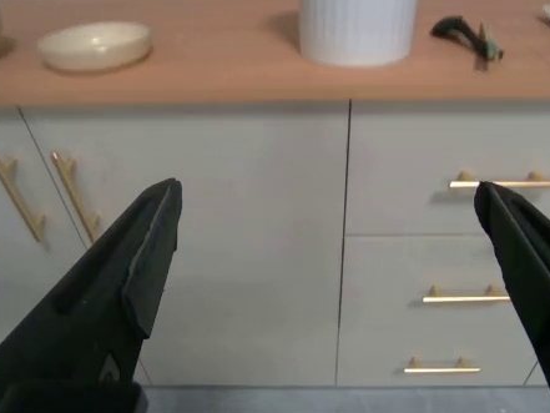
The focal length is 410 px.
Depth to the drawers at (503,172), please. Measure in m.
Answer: about 0.470 meters
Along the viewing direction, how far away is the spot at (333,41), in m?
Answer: about 0.428 meters
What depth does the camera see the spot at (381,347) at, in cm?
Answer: about 70.9 centimeters
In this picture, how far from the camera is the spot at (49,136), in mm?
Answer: about 482 millimeters
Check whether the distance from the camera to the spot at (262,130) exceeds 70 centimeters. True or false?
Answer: false
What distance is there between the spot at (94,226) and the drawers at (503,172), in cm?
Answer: about 53.2 centimeters
